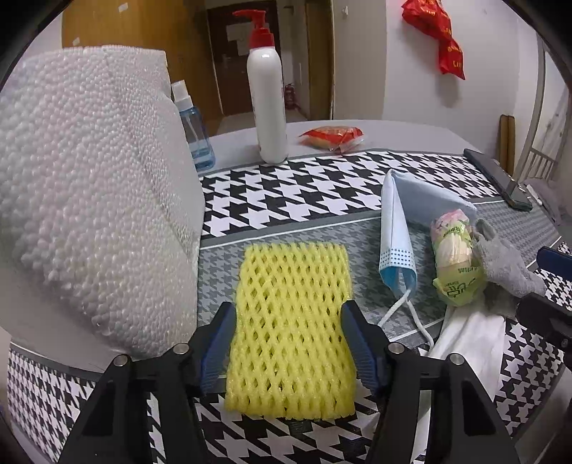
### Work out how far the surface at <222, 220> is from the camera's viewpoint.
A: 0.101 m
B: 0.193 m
B

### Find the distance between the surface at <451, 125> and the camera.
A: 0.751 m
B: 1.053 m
B

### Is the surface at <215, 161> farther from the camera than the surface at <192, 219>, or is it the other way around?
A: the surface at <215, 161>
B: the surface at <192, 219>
A

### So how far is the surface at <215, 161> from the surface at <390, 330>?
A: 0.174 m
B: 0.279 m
B

